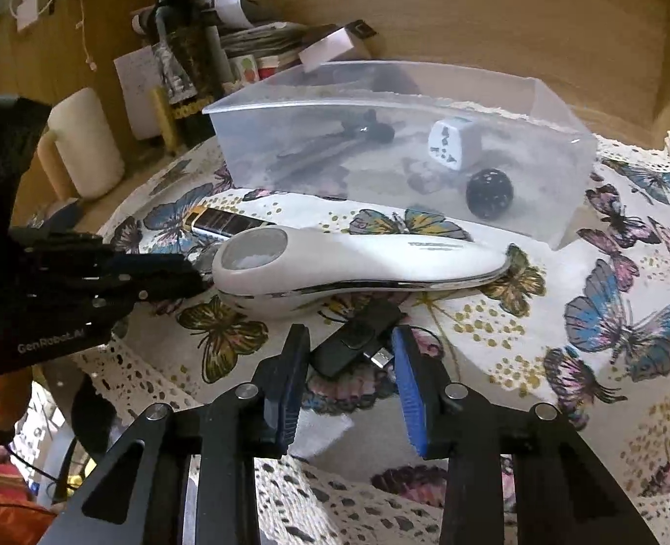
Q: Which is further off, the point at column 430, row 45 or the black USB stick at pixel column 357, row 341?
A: The point at column 430, row 45.
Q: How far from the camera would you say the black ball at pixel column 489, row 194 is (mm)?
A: ~154 millimeters.
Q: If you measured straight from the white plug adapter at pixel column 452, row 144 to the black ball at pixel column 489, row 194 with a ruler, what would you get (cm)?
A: ~3.7 centimeters.
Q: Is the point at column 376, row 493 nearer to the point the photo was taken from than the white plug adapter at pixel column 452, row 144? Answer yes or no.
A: Yes.
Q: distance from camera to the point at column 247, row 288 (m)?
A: ~0.130 meters.
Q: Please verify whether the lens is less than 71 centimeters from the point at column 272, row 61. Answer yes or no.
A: Yes.
